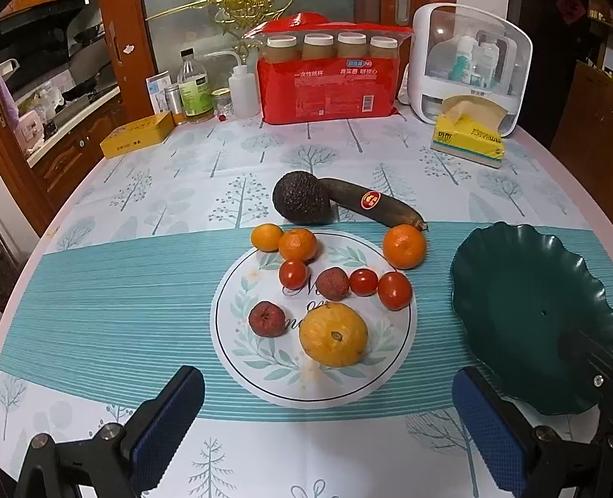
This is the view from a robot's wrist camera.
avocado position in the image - <301, 198>
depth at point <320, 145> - 50.9 centimeters.
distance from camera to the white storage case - 47.6 centimeters.
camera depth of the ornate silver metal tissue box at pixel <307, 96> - No ornate silver metal tissue box in this image.
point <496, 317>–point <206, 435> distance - 29.3 centimeters.
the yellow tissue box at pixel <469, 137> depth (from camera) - 43.9 centimeters.
